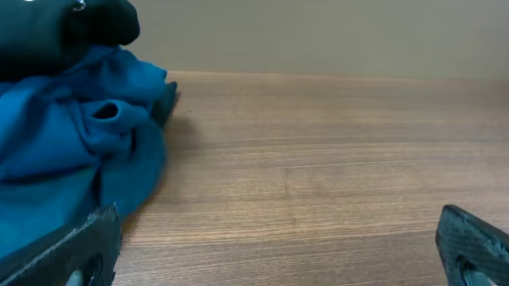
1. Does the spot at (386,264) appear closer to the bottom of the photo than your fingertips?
Yep.
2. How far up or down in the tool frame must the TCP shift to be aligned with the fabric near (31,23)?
Up 2.2 centimeters.
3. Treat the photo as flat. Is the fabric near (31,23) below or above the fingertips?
Above.
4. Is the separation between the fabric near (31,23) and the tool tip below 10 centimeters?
Nope.
